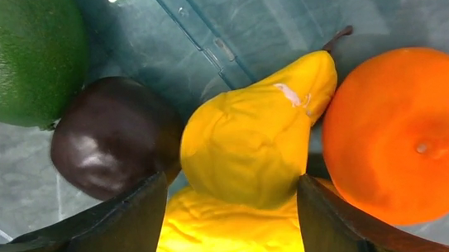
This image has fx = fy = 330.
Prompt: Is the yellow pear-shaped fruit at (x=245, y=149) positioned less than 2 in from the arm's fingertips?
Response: Yes.

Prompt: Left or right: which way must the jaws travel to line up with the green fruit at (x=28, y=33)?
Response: left

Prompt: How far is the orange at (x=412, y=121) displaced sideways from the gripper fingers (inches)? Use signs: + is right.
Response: +3.1

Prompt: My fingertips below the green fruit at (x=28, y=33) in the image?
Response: Yes.

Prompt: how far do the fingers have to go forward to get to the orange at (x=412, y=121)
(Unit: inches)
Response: 0.5

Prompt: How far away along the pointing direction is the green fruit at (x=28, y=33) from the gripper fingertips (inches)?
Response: 1.4

